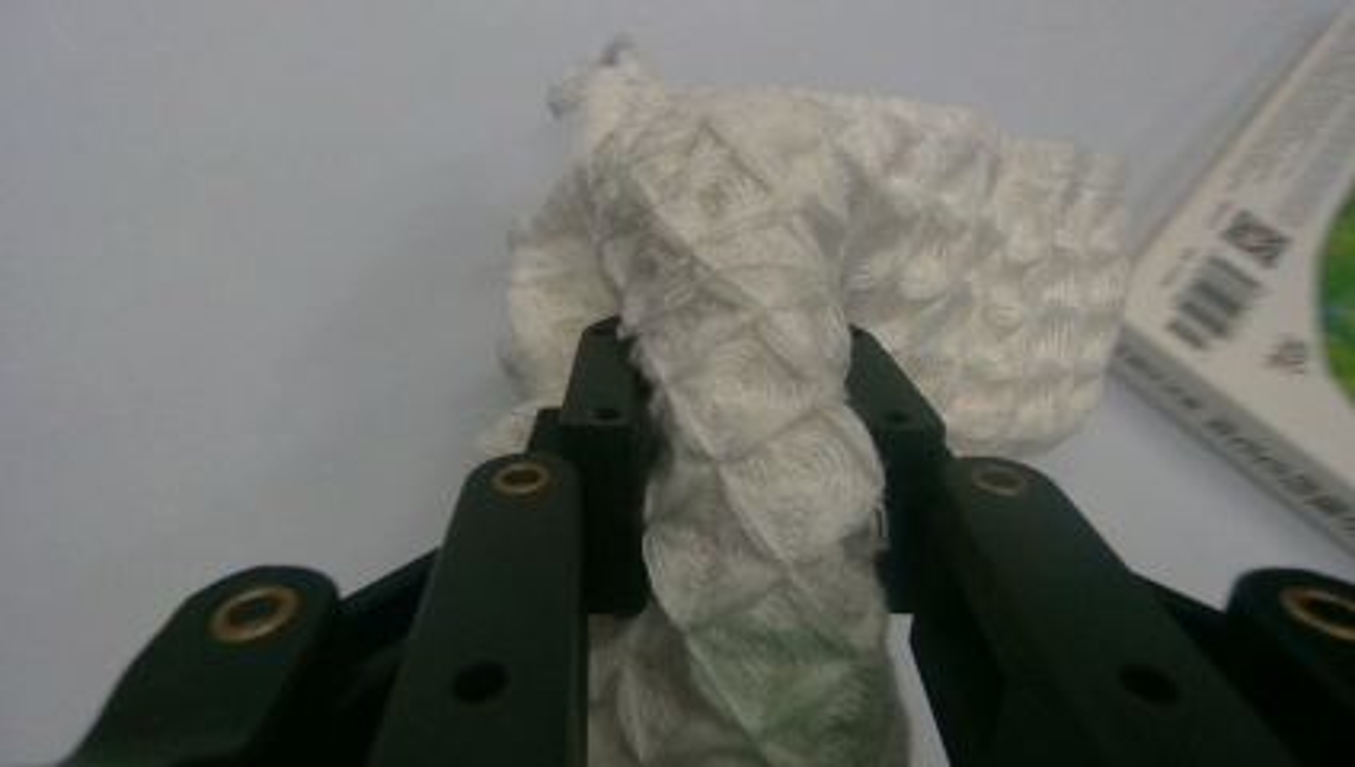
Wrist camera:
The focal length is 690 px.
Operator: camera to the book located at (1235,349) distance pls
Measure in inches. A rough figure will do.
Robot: 6 inches
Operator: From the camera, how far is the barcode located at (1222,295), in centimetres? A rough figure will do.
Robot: 17 centimetres
